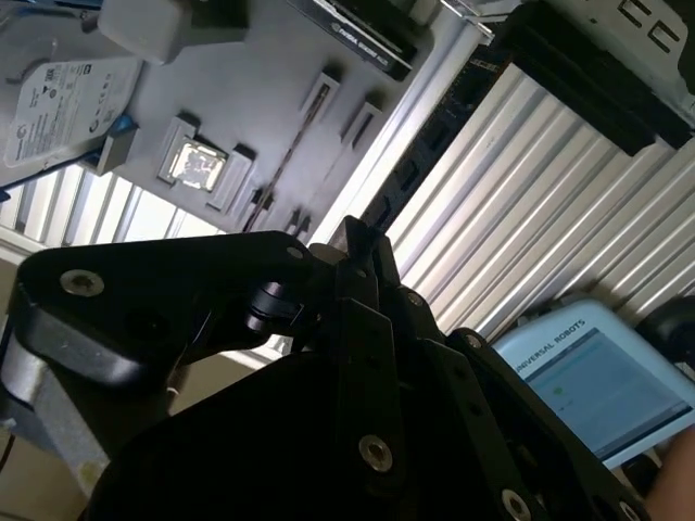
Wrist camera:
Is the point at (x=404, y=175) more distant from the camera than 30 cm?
no
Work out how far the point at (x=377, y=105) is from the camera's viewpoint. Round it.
31 cm
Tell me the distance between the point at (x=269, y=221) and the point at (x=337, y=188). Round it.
6 cm
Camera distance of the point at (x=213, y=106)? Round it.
32 cm
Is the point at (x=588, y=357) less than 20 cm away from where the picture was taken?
no
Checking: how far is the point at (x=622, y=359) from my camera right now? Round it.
40 cm
